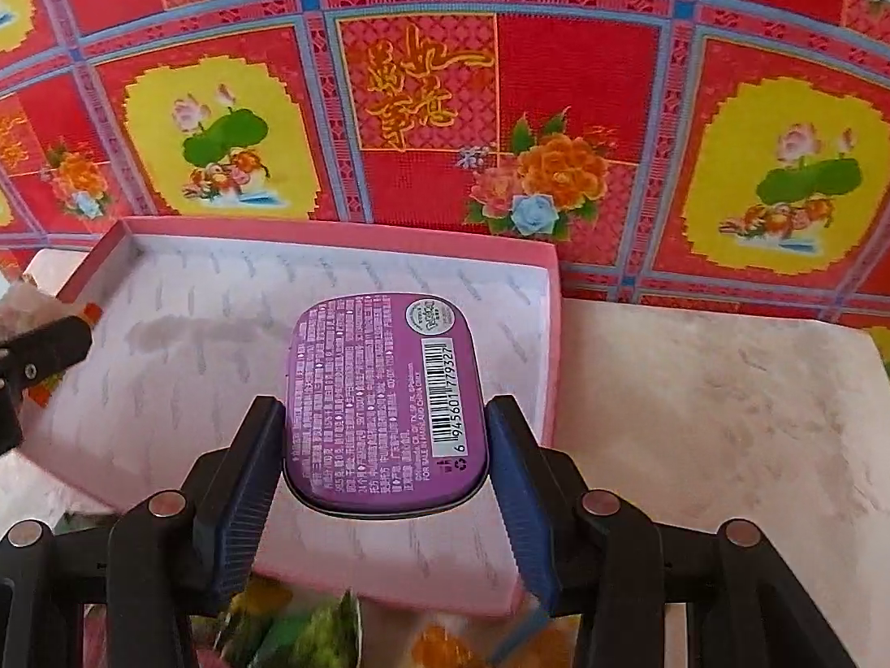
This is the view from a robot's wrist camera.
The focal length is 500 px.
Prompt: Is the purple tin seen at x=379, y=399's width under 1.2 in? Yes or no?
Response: No

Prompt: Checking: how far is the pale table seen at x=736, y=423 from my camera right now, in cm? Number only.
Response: 18.4

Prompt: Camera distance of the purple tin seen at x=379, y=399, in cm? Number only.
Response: 11.3

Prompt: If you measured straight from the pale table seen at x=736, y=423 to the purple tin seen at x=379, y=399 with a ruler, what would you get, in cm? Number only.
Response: 18.3

